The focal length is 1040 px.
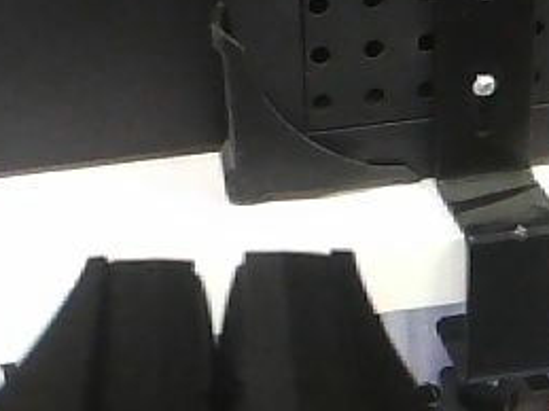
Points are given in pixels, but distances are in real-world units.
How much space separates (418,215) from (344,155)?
2.8 centimetres

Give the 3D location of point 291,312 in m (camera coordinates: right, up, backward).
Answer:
(0.002, -0.010, -0.101)

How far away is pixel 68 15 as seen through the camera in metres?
0.317

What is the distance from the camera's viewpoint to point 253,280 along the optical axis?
10.7 centimetres

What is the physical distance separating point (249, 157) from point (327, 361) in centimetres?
22.5

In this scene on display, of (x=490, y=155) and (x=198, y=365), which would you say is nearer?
(x=198, y=365)

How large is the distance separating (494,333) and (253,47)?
112 mm

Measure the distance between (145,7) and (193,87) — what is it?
0.108 ft

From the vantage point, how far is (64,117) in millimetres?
337

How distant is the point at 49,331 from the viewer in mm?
96

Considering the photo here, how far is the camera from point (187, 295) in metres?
0.105

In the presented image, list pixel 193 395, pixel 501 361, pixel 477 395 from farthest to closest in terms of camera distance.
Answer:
pixel 477 395
pixel 501 361
pixel 193 395

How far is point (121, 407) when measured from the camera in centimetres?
8.8

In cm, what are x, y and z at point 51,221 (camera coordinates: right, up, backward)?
(-7.0, -0.5, -32.9)

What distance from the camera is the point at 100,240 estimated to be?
1.051ft

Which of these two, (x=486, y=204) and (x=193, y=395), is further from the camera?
(x=486, y=204)

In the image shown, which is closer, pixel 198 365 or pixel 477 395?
pixel 198 365

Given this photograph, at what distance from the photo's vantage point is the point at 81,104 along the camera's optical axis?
0.335m

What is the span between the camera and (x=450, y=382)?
1.196 feet

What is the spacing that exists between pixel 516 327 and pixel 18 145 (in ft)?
0.541

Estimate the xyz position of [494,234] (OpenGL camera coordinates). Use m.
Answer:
(0.063, -0.008, -0.308)

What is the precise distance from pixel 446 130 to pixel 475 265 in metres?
0.041

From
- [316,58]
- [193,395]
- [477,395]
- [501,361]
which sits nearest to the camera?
[193,395]
